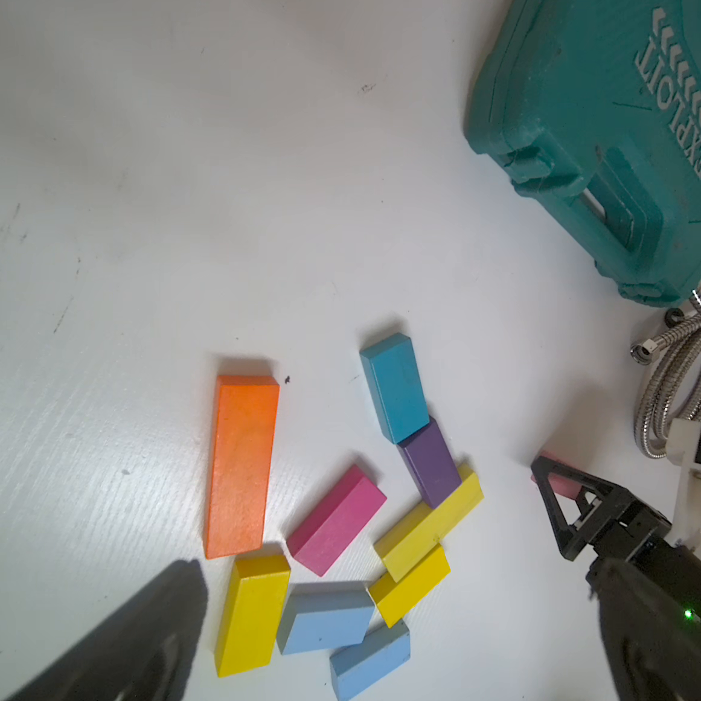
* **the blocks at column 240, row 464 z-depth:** 20.5 cm
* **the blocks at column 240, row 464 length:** 9.3 cm
